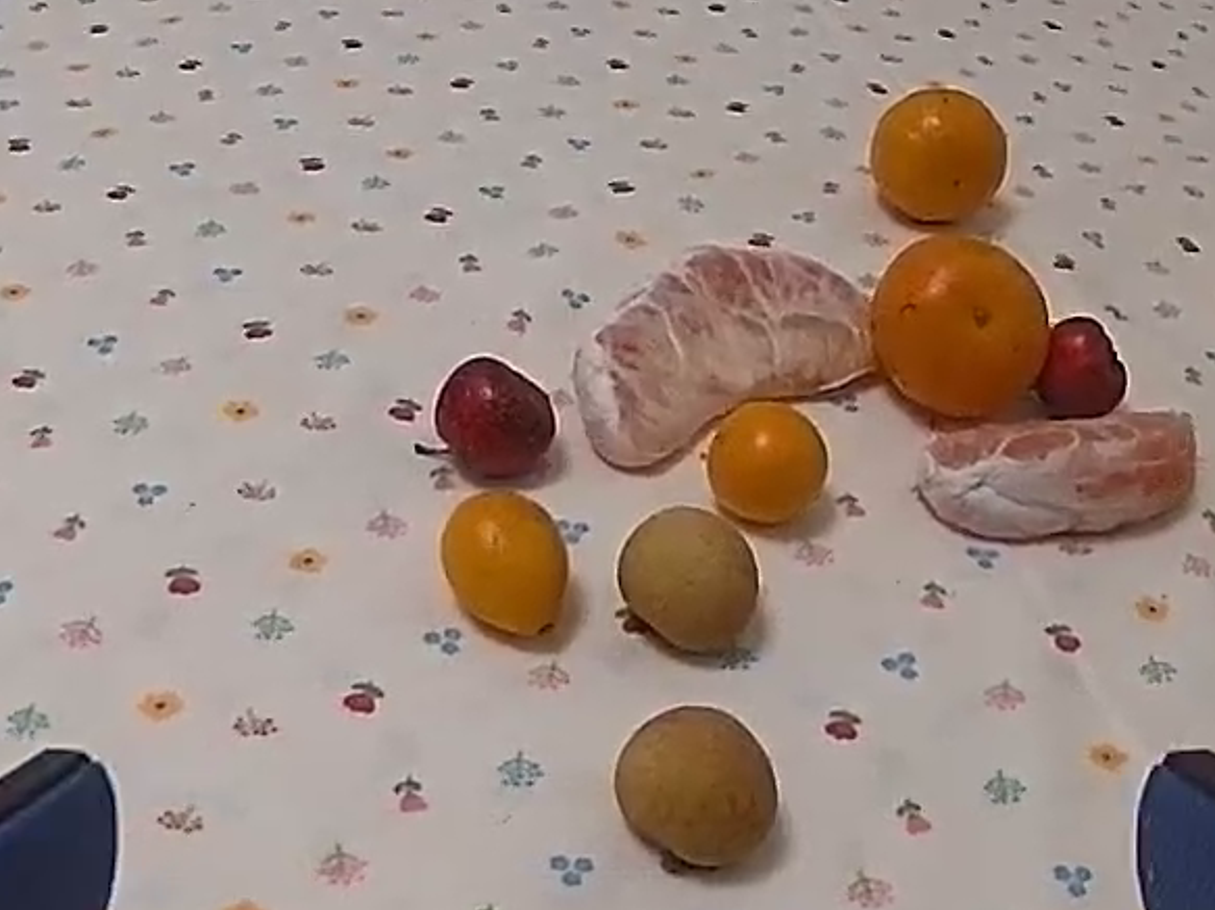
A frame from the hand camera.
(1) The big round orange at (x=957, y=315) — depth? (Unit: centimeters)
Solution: Roughly 35.0 cm.
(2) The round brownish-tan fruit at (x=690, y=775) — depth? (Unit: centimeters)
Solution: Roughly 24.8 cm.
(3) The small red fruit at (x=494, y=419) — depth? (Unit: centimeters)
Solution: Roughly 32.2 cm.
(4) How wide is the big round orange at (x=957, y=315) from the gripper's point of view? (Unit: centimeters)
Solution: Roughly 4.1 cm.
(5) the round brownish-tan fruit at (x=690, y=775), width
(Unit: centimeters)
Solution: Roughly 2.9 cm.
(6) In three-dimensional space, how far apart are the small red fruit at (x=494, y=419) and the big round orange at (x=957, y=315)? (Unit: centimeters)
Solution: Roughly 10.9 cm.
